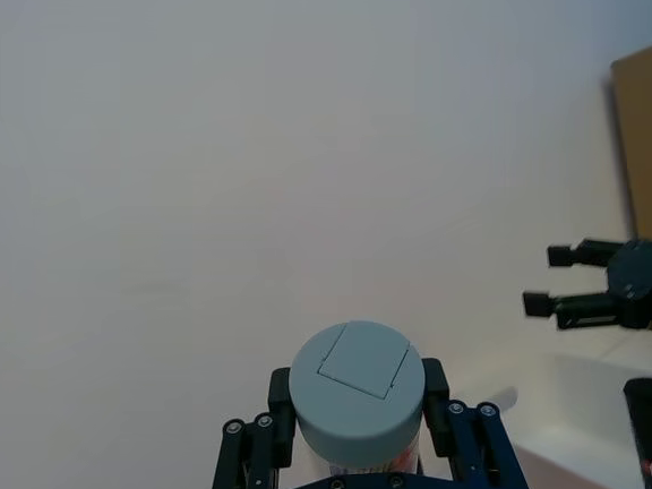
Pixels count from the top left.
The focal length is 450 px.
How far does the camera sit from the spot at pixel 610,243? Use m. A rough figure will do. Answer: Approximately 0.35 meters
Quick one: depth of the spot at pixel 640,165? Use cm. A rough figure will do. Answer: Approximately 79 centimeters
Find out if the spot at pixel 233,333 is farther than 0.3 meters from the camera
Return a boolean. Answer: True
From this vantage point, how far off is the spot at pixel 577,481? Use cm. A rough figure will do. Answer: Approximately 38 centimeters
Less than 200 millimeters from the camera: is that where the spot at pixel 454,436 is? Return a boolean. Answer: True
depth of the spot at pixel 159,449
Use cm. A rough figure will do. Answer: Approximately 43 centimeters
